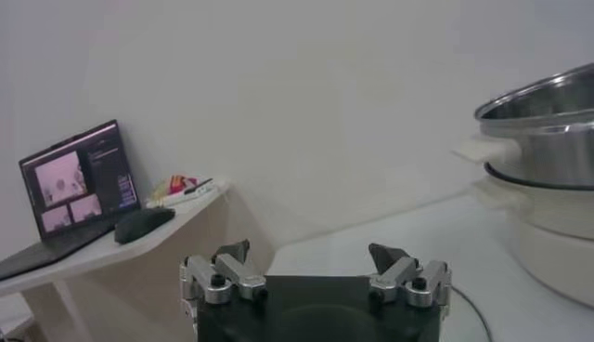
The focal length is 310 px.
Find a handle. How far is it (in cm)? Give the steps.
Position in the image: (485, 149)
Edge pixels: (453, 148), (520, 148)
Apparent size = 520 - 453 = 67 px
Real size ≈ 7.9 cm
Distance from the camera = focal length * real size / apparent size = 310 * 7.9 / 67 = 36.6 cm
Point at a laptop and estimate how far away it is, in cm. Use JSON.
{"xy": [77, 176], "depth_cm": 84.9}
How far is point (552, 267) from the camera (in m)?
0.34
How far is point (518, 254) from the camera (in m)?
0.41
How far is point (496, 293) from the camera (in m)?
0.40
